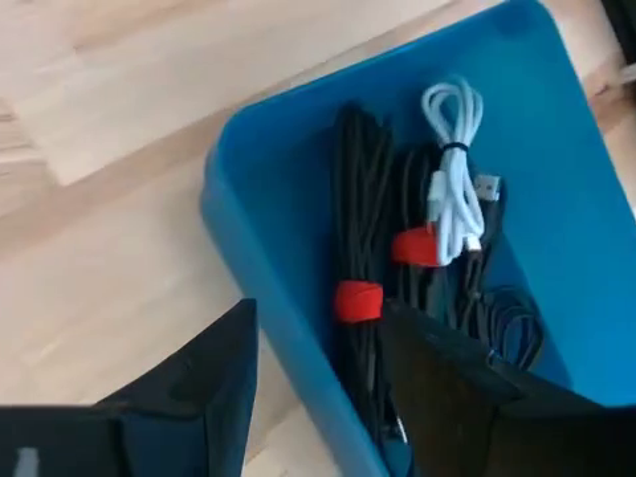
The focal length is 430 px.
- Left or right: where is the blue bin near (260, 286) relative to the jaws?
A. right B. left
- B
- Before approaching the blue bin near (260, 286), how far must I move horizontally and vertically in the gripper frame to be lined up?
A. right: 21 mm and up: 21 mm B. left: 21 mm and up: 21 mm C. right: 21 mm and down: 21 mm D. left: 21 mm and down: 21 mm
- D
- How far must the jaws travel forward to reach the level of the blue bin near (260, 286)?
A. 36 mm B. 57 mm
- B
